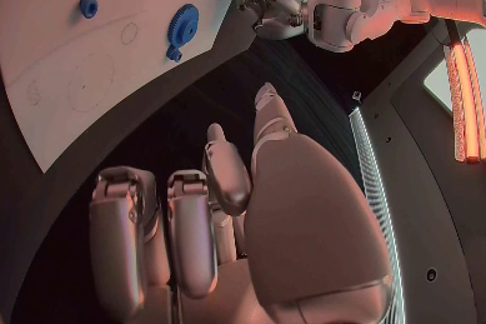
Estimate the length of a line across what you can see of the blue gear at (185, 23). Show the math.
True size ≈ 7.8 cm
Endpoints: (169, 56), (194, 5)
Size in the image = sqrt((194 - 169)^2 + (56 - 5)^2) = 57 px
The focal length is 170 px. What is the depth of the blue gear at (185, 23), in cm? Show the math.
Distance = focal length * true size / size in the image = 170 * 7.8 / 57 = 23.3 cm
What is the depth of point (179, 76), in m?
0.336
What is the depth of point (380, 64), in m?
2.275
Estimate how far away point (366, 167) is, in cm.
208.5
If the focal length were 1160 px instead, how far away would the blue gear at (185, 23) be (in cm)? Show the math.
Distance = focal length * true size / size in the image = 1160 * 7.8 / 57 = 158.7 cm
